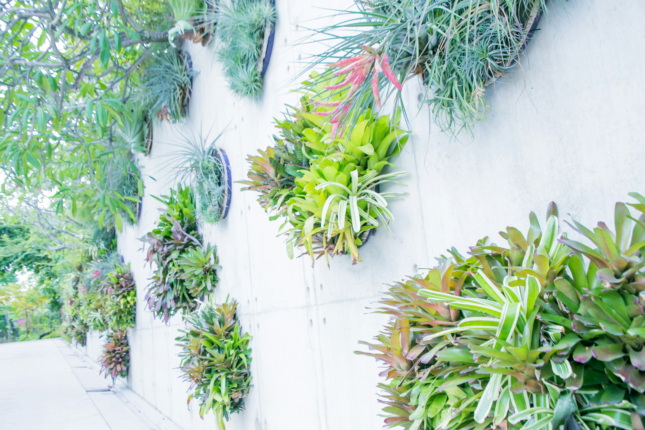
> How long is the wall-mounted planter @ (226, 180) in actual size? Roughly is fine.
About 0.6 meters.
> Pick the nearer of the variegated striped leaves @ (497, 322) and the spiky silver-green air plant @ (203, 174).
The variegated striped leaves.
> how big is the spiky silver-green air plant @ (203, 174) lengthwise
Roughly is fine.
About 0.9 meters.
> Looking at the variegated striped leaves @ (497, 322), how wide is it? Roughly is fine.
About 0.4 meters.
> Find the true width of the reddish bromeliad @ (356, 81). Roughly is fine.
About 0.3 meters.
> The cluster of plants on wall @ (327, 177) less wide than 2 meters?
Yes.
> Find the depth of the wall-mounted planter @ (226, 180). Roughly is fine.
About 4.5 meters.
